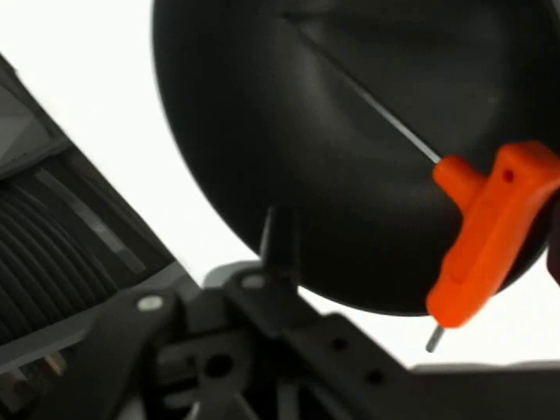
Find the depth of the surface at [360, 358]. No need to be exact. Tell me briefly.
Around 9 centimetres.
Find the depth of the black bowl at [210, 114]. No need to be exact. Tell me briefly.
Around 31 centimetres.
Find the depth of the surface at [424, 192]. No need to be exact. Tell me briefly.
Around 29 centimetres.
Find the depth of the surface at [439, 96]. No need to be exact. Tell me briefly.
Around 27 centimetres.
